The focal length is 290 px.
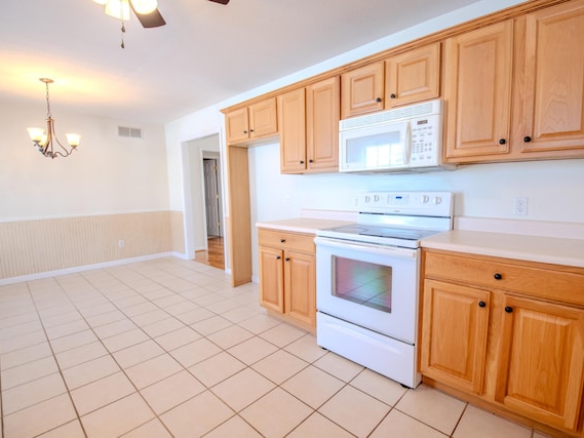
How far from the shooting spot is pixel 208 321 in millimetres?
2823

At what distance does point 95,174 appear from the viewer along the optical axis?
4805 mm

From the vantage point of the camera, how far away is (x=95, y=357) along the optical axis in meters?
2.30

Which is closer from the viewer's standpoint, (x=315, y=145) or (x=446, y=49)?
(x=446, y=49)

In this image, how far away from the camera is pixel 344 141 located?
2.25 metres

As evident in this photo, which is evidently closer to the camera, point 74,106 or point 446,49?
point 446,49

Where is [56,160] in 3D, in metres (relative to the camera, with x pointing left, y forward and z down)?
(3.45, 4.44, -0.86)

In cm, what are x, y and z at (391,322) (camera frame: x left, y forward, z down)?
(-63, 180, 66)

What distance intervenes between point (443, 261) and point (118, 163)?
5213mm

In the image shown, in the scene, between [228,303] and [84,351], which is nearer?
[84,351]

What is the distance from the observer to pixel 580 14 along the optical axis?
4.34 ft

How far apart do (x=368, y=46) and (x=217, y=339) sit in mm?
2804

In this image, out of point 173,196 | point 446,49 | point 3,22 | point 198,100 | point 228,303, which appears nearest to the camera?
point 446,49

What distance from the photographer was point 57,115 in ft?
14.5

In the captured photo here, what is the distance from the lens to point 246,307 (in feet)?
10.3

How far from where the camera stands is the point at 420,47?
72.3 inches

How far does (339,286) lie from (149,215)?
443 cm

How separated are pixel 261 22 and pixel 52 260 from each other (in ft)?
15.1

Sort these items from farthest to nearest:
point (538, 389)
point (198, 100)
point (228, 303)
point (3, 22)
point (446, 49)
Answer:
point (198, 100)
point (228, 303)
point (3, 22)
point (446, 49)
point (538, 389)

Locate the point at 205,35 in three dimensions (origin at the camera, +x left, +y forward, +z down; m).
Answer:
(0.66, 2.28, -1.42)

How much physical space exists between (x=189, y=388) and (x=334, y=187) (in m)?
2.00

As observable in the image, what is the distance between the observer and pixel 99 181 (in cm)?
485

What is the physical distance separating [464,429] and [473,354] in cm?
38
